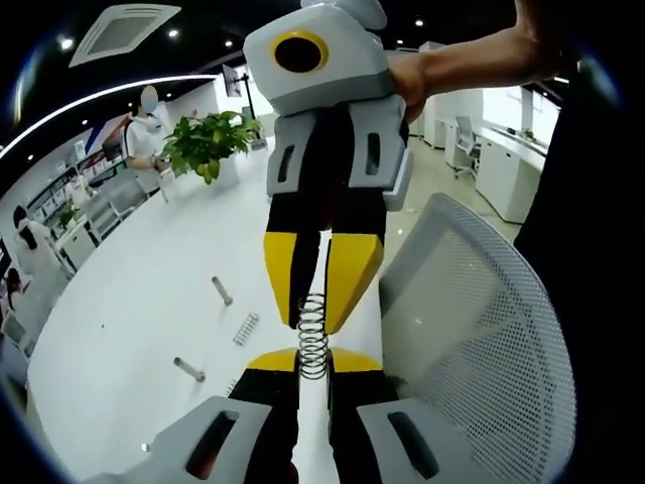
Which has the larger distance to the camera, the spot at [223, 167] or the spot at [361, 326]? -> the spot at [223, 167]
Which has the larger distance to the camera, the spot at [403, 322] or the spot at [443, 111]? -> the spot at [443, 111]
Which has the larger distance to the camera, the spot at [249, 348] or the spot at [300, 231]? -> the spot at [249, 348]
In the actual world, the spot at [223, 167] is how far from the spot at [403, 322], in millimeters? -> approximately 751 mm
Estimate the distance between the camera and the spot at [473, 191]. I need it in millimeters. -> approximately 2152 mm
